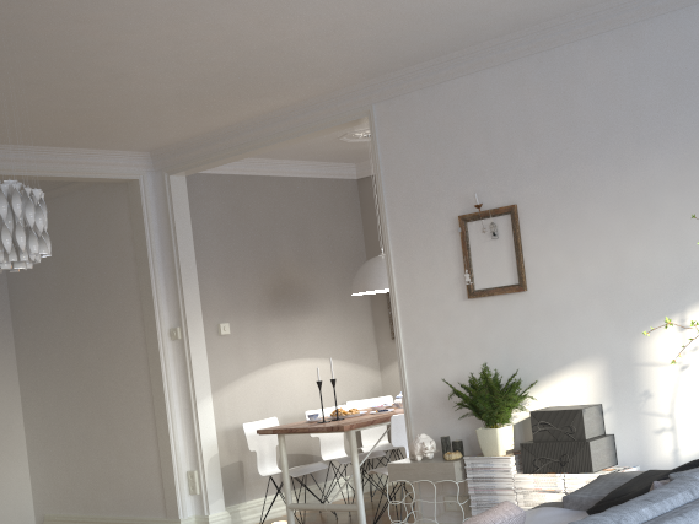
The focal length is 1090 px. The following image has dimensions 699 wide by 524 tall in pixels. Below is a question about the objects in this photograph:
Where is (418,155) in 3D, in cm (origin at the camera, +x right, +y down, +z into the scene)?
(40, -61, 630)

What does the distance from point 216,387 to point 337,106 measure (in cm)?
256

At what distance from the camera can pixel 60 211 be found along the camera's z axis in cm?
865

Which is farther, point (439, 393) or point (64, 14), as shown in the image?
point (439, 393)

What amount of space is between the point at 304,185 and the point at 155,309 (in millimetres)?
1861

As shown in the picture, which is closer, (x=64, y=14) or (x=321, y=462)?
(x=64, y=14)

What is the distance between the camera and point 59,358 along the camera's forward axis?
28.7 ft

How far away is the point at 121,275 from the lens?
8126mm

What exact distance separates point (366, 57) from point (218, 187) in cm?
281

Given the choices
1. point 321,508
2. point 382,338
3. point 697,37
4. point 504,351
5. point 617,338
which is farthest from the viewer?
point 382,338

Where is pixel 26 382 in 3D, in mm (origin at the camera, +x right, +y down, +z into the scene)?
(-2656, 997, 9107)

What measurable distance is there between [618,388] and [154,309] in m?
3.68

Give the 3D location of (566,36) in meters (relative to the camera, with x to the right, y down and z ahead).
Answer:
(1.11, -1.15, 5.55)

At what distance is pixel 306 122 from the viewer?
690 centimetres

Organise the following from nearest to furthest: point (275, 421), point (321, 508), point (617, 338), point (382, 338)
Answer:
point (617, 338) < point (321, 508) < point (275, 421) < point (382, 338)

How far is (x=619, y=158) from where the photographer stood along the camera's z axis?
5.40 metres

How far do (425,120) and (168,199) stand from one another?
7.93ft

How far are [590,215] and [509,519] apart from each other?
2.97 m

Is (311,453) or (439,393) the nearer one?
(439,393)

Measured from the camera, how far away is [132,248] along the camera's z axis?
8.02 metres

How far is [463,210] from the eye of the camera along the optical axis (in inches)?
239

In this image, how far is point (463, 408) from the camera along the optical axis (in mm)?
5810

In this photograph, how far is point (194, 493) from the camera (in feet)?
25.5
